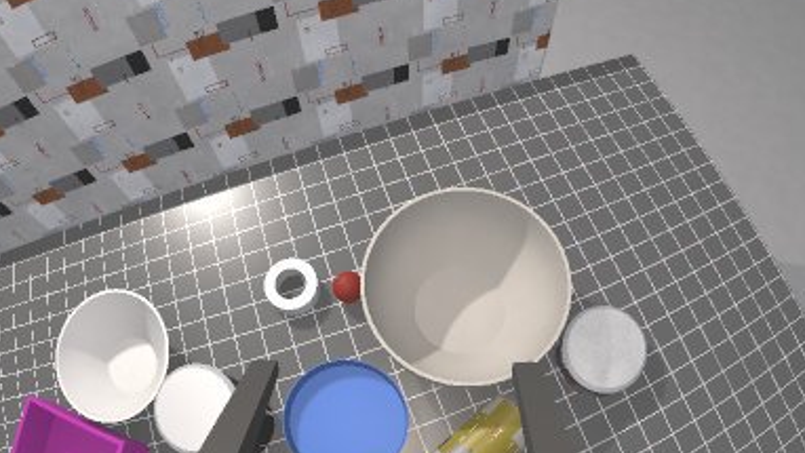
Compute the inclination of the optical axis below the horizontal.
Around 64°
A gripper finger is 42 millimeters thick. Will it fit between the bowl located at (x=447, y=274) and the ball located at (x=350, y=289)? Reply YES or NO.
NO
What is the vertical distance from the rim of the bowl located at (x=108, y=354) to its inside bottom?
Around 48 millimeters
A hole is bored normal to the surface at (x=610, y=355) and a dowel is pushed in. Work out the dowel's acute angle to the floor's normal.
Around 0°
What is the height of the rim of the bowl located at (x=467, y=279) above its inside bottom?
Around 80 millimeters
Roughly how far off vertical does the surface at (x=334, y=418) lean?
Around 90°
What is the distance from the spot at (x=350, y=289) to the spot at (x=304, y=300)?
Around 48 millimeters
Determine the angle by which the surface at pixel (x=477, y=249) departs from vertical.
Around 47°
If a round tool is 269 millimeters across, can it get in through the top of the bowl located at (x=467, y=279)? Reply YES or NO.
NO
